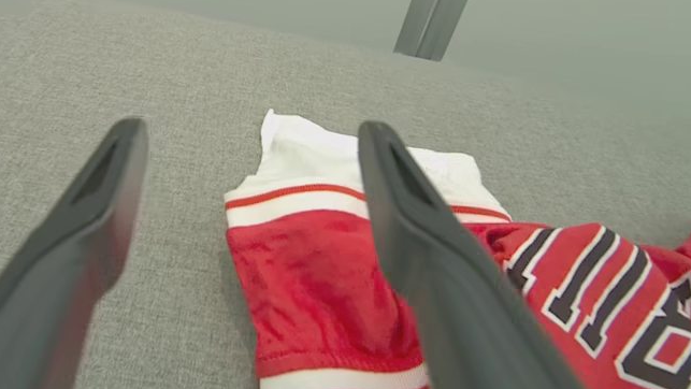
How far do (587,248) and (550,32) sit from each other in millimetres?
657

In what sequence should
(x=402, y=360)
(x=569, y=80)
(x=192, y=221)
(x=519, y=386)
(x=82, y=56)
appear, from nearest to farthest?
(x=519, y=386), (x=402, y=360), (x=192, y=221), (x=82, y=56), (x=569, y=80)

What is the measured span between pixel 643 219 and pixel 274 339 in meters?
0.253

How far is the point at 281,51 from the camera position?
41.3cm

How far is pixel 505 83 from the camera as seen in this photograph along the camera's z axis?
0.480m

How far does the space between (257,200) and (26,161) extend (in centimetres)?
12.9

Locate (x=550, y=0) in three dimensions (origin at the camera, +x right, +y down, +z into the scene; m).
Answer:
(0.285, -0.272, 0.762)

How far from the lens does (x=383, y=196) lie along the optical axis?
95mm

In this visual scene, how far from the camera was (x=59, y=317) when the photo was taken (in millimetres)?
65

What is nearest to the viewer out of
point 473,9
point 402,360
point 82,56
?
point 402,360

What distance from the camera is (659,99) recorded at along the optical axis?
34.51 inches

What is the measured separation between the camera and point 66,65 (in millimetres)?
314

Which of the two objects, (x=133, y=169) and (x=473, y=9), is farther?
(x=473, y=9)

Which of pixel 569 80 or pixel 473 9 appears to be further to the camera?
pixel 569 80

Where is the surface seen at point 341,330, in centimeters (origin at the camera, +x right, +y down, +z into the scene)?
(-0.2, 5.1, 21.3)

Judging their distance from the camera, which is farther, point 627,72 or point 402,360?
point 627,72

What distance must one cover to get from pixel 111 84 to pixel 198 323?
0.178 m

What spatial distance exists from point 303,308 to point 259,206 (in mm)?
42

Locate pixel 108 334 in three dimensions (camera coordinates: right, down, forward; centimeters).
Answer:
(-9.0, 5.5, 19.8)

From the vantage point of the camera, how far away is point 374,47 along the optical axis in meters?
0.785

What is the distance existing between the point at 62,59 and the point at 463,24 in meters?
0.605

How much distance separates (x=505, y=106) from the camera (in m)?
0.432

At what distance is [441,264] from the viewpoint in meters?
0.083
